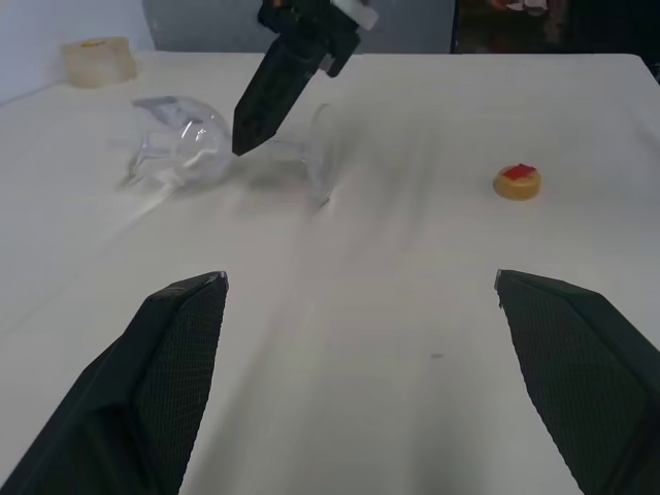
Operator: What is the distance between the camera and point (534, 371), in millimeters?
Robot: I'd estimate 85 millimeters.
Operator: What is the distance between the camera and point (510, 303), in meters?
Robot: I'd estimate 0.096 meters.
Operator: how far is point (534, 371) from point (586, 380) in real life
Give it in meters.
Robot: Around 0.016 meters.
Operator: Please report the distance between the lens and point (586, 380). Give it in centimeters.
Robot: Its depth is about 6.9 centimeters.
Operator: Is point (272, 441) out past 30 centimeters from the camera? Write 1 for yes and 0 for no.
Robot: 0
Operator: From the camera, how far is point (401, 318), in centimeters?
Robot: It's 22.5 centimeters away.
